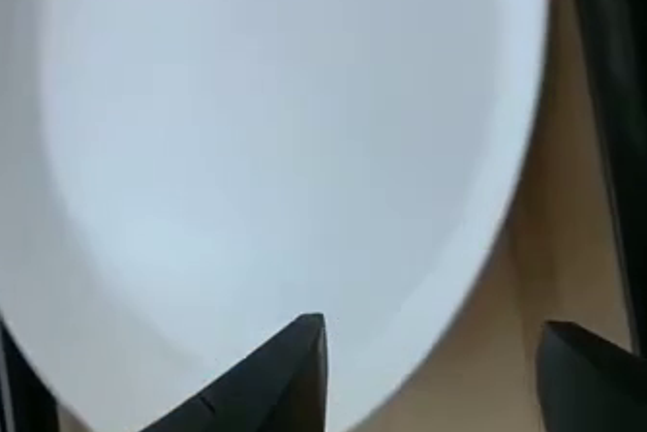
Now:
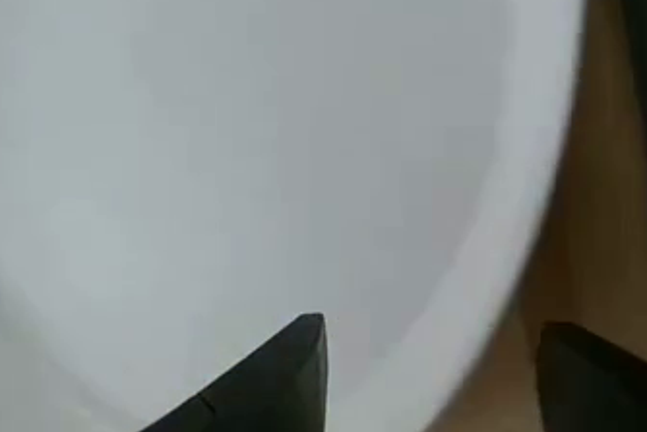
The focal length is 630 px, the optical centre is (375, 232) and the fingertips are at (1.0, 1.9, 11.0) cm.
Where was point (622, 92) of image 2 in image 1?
[581, 93]
